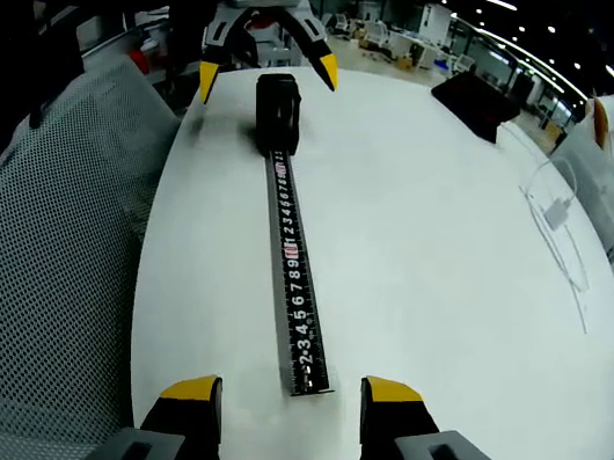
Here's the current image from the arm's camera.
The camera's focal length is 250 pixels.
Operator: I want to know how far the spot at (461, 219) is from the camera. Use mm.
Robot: 228 mm
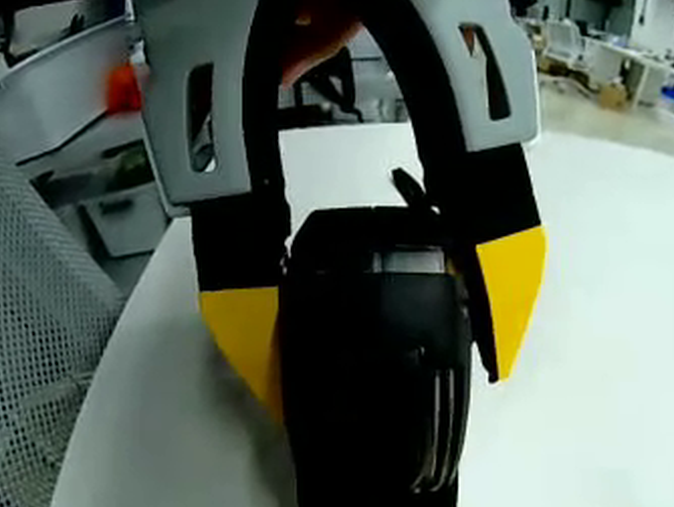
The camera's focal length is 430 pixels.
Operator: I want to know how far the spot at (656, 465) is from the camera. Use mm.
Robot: 117 mm
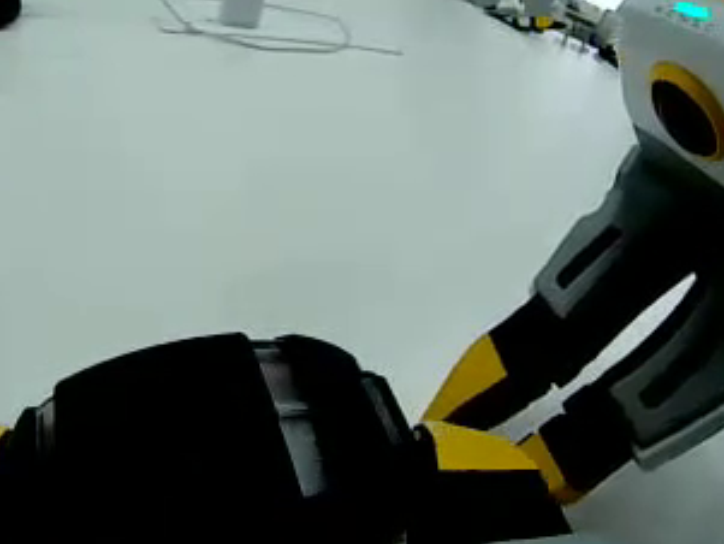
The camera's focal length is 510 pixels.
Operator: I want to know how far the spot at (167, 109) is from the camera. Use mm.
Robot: 312 mm
